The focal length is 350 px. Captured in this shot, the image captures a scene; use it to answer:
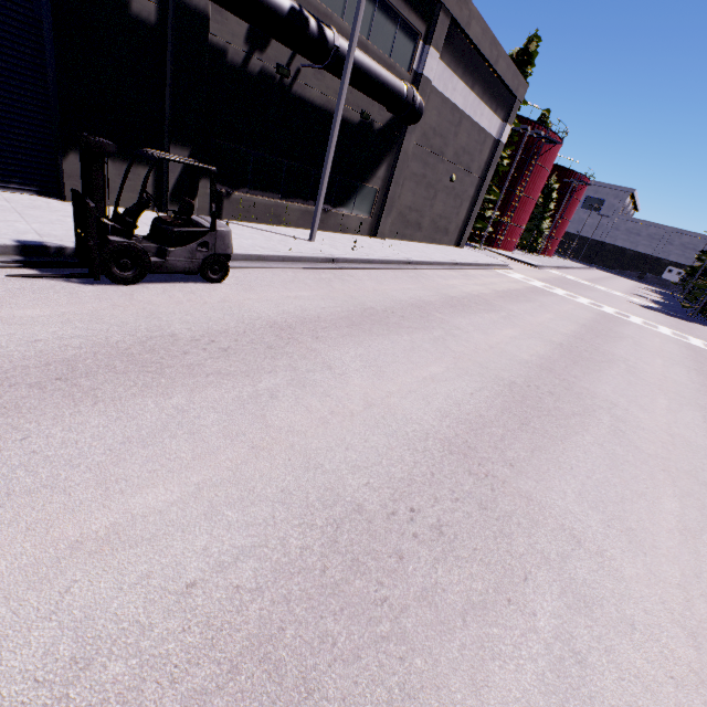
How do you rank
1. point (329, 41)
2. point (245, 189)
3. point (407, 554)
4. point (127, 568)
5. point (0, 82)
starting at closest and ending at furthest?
point (127, 568), point (407, 554), point (0, 82), point (329, 41), point (245, 189)

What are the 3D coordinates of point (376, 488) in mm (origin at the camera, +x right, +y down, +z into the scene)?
(233, 1390, 3631)

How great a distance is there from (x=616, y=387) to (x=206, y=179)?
13.3m

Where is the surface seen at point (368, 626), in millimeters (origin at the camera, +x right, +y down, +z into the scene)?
(104, 1915, 2477)

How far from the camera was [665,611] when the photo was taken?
3.24 meters

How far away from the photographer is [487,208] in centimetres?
3177

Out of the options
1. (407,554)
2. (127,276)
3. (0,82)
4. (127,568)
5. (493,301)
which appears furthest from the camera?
(493,301)

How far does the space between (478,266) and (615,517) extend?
1972 centimetres

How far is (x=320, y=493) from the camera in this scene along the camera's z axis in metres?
3.39

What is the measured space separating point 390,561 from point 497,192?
37.6 meters

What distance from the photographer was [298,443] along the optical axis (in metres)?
3.92

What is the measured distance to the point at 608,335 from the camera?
14.0 meters

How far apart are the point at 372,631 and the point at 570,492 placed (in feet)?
10.7

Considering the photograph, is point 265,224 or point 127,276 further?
point 265,224

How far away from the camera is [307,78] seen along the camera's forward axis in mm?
12484

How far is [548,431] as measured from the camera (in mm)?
5688

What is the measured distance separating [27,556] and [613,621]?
451 centimetres

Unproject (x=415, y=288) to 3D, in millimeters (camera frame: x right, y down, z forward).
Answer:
(2160, -2237, 12234)

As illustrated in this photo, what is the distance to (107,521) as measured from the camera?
2.64 metres

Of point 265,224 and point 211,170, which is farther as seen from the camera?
point 265,224

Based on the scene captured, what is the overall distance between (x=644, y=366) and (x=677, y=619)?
404 inches

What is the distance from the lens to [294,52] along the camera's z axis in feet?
38.5

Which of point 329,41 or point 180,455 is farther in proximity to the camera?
point 329,41
